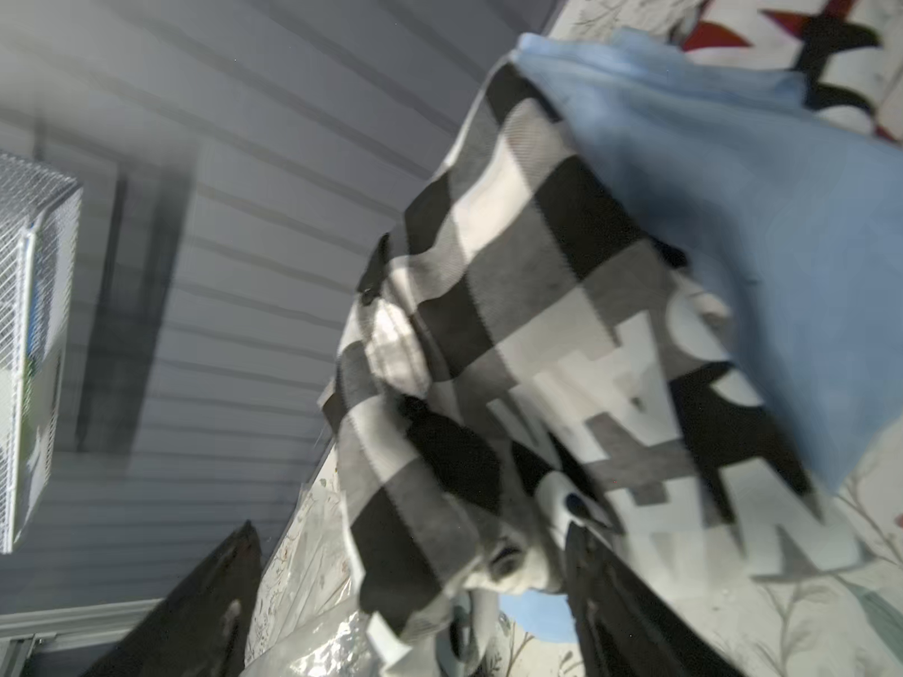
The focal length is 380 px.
In this camera frame, is the blue cloth located at (821, 227) above or below where the gripper is pointing, i.e. should it move up or down?
=> Camera frame says up.
How far must you still advance to be level with the blue cloth located at (821, 227)?
=> The blue cloth located at (821, 227): 0.040 m.
Side of the blue cloth located at (821, 227) with respect to the end effector: left or right?
=> That's right.
